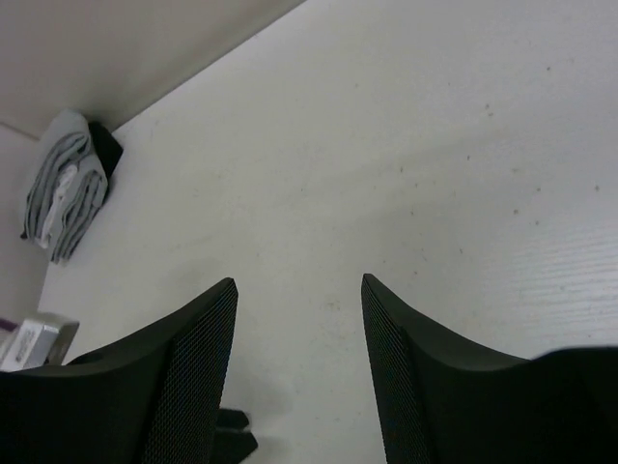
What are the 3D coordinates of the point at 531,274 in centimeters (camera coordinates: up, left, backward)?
(-2.4, -13.8, -23.4)

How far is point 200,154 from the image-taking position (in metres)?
0.492

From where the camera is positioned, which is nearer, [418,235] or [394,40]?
[418,235]

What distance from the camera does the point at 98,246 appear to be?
0.594 meters

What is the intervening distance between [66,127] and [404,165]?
587 millimetres

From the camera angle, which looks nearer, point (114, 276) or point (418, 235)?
point (418, 235)

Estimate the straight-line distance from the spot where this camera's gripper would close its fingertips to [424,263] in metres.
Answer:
0.155

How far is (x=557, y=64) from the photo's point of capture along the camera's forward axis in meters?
0.261

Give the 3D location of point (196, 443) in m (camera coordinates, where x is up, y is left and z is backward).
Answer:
(-0.054, 0.030, -0.098)

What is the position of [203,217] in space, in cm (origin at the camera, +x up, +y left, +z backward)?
(2.1, 12.7, -44.9)

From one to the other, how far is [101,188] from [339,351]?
1.645 feet

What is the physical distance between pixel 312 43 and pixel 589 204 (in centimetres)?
32.5

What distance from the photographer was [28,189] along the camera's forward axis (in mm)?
606

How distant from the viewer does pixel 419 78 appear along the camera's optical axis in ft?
1.067

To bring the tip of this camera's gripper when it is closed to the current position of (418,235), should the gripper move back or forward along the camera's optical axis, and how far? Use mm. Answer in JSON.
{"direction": "forward", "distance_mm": 136}

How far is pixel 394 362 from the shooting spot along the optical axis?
0.093m

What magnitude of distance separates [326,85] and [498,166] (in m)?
0.200

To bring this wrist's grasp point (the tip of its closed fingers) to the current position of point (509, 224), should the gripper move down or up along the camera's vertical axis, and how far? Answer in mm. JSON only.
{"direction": "up", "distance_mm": 26}

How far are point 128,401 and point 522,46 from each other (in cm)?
33.2

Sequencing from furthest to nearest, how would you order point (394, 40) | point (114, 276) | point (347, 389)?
point (114, 276)
point (394, 40)
point (347, 389)

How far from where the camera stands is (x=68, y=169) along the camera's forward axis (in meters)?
0.603

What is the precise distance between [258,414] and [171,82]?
53.0cm

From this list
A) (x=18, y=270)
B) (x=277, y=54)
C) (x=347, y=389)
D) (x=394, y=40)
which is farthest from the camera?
(x=18, y=270)

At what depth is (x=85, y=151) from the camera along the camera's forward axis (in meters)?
0.606

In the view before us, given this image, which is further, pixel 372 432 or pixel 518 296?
pixel 372 432

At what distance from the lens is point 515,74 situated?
10.88 inches

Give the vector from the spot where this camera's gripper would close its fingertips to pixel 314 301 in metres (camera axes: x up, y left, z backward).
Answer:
(-0.036, -0.008, -0.174)
